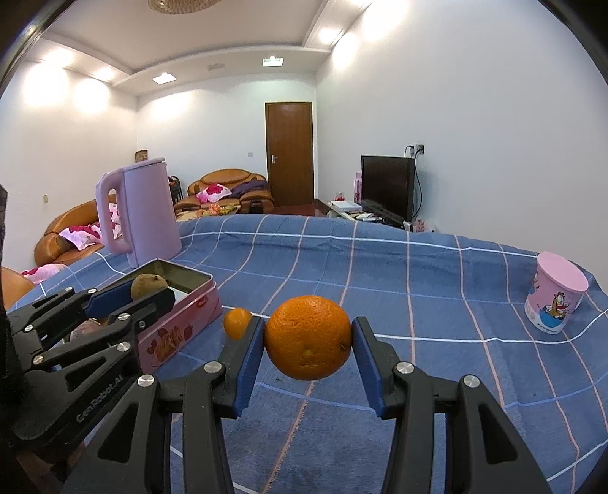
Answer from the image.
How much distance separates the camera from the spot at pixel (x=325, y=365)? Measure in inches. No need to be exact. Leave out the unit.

4

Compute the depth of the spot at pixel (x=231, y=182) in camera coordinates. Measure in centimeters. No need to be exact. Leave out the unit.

358

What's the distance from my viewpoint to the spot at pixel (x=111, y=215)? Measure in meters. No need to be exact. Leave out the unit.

2.11

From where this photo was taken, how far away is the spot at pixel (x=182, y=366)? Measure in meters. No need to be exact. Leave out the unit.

0.19

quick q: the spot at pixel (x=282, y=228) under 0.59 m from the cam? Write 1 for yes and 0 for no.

1

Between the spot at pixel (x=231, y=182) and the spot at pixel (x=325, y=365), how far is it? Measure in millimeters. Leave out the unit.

3930

